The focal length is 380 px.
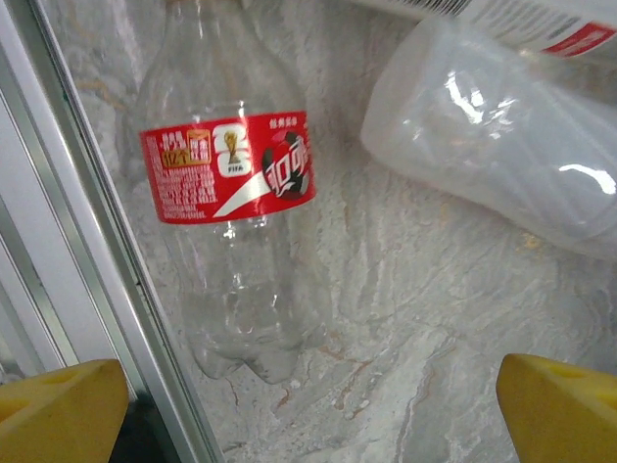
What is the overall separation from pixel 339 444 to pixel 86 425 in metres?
0.177

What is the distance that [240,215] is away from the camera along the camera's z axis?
0.121 meters

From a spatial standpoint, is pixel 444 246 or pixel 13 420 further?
pixel 444 246

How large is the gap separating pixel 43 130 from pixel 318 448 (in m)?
0.216

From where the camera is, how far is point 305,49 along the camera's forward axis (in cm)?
16.3

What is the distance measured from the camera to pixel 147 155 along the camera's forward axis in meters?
0.125

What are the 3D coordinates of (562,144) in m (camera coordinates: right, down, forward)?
(0.083, -0.028, 0.123)

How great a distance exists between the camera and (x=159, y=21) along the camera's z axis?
0.159 metres

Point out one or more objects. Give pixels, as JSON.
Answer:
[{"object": "clear red-labelled bottle", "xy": [230, 191]}]

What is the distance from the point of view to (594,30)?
0.391ft

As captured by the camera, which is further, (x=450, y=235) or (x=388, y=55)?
(x=450, y=235)

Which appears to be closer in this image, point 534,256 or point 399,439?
point 534,256

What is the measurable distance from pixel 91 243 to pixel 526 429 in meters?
0.179

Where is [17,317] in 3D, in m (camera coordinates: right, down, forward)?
(-0.142, 0.042, 0.184)

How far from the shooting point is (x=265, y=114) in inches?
4.64

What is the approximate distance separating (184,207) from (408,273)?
119 mm

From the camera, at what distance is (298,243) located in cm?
18.7

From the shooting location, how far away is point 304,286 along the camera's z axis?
19.3 cm
